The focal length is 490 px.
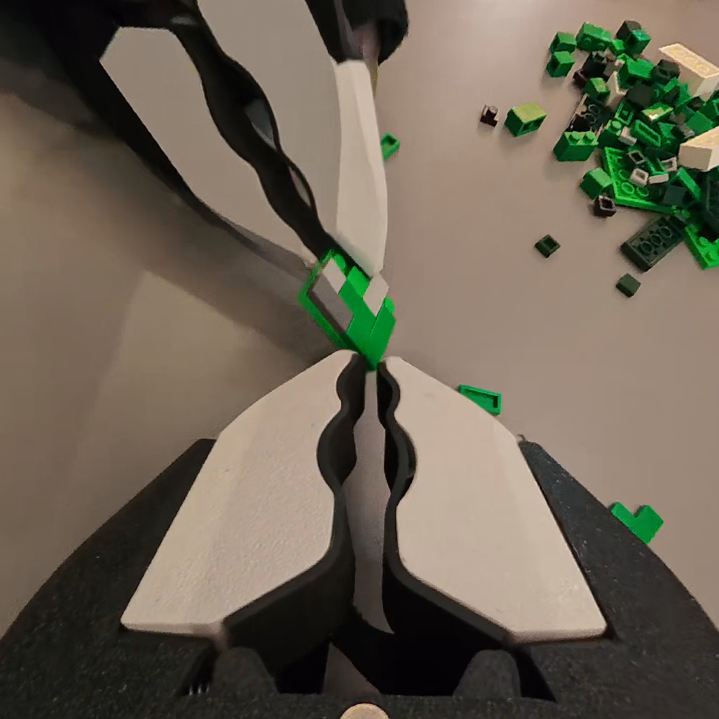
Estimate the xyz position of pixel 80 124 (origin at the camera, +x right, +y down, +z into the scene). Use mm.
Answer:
(-105, -88, 197)

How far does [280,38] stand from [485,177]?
12.5 cm

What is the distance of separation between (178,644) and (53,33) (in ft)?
0.56

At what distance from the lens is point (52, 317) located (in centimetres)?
16.1

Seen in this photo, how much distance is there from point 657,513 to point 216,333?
16.8cm

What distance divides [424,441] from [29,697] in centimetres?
6.7

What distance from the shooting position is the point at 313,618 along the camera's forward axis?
2.66 inches

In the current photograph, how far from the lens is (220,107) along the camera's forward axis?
0.477 feet

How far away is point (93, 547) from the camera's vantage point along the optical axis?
72 millimetres

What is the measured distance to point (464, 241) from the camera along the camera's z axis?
0.684 feet

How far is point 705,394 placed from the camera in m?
0.20

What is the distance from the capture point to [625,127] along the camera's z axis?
245mm

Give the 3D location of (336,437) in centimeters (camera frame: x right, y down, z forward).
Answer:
(-0.4, 1.6, 9.8)

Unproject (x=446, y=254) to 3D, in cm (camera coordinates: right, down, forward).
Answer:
(3.6, -4.2, 20.4)

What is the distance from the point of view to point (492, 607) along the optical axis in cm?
6.3

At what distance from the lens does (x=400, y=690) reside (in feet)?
0.43

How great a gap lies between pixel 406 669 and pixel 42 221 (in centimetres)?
18.7
